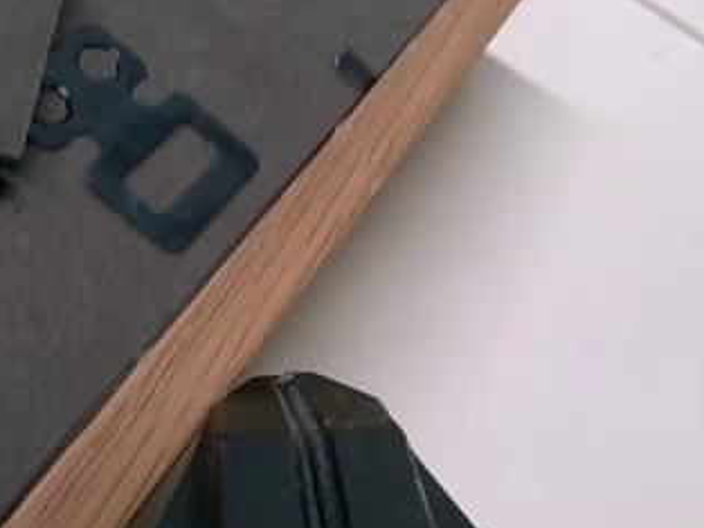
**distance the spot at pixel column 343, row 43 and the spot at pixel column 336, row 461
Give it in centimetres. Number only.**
7.7

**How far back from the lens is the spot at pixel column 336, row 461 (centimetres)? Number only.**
7.2

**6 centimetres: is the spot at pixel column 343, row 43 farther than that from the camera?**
Yes

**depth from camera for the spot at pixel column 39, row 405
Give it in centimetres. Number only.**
8.5

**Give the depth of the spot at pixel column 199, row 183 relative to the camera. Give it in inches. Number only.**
4.3

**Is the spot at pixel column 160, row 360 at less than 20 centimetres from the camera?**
Yes

